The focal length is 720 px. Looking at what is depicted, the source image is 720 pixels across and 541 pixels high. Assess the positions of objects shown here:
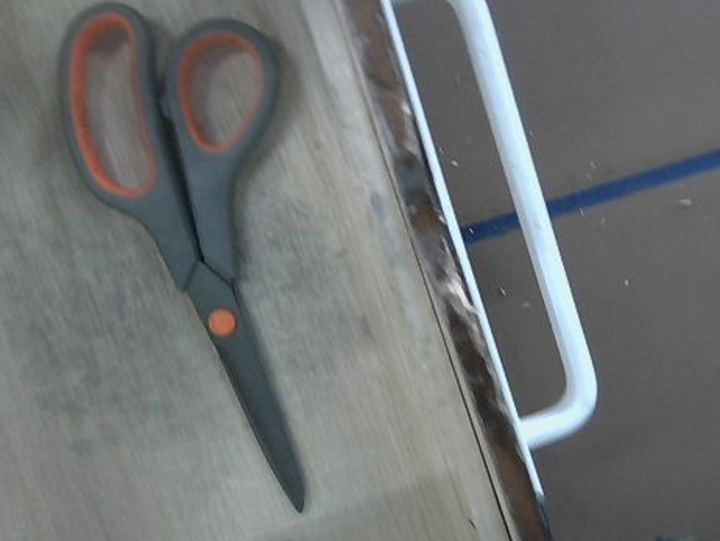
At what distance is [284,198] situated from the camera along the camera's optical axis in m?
0.276

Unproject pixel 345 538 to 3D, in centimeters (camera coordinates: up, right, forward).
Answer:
(-10.5, -0.6, 27.8)

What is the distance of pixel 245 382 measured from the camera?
276 millimetres

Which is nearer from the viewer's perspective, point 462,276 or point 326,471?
point 462,276

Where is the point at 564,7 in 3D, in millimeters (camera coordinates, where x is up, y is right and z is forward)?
(137, 107, 377)

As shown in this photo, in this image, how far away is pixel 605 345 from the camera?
38.4cm

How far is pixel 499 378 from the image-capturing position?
20.8 cm

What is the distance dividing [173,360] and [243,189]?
0.070 metres

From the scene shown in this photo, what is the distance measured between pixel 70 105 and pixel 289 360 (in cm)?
12.2

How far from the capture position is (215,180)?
0.269 meters

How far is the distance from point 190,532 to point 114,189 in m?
0.133

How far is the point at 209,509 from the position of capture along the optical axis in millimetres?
280

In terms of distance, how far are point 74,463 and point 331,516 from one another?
3.93 inches

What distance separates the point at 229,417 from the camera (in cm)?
27.9

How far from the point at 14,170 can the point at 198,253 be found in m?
0.075

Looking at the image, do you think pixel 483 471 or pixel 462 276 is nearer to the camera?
pixel 462 276

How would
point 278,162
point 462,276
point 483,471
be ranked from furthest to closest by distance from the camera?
1. point 278,162
2. point 483,471
3. point 462,276

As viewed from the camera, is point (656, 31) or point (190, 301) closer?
point (190, 301)

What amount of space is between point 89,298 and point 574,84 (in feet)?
0.851

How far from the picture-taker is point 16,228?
0.916ft

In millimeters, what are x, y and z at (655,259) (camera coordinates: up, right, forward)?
(6, 159, 379)

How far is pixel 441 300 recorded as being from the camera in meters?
0.210

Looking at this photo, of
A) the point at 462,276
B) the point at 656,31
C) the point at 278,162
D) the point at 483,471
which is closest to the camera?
the point at 462,276
